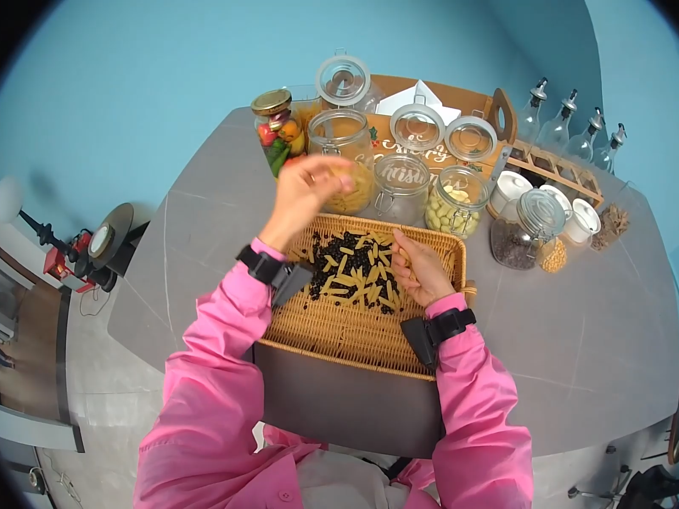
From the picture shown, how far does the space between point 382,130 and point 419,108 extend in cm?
9.2

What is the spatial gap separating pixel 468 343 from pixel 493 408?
0.095 m

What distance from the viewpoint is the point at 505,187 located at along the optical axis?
43.8 centimetres

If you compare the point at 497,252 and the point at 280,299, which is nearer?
the point at 280,299

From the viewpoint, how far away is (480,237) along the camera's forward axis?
0.482 m

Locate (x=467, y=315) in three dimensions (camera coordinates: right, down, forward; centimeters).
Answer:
(16.7, 7.8, 30.6)

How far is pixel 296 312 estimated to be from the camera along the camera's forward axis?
0.440m

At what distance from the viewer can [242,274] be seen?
304mm

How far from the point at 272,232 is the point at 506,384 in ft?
1.175

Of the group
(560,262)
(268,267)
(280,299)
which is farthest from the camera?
(560,262)

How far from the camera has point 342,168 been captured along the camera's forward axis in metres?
0.313

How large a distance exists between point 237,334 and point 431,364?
0.869 feet

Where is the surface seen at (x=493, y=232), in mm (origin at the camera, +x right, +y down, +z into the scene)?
(307, -48, 454)

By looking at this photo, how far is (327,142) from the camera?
36.6 centimetres

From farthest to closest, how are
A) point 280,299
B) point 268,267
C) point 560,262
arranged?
point 560,262
point 280,299
point 268,267

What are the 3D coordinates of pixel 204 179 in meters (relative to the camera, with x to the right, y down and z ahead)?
(-0.390, -0.220, 0.655)

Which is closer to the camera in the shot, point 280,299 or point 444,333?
point 444,333

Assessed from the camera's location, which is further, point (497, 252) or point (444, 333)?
point (497, 252)

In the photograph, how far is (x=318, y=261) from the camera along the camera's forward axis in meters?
0.466

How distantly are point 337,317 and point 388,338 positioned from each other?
92mm

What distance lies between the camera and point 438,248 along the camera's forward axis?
1.508 feet

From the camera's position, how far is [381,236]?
18.15 inches

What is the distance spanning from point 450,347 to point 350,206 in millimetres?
316
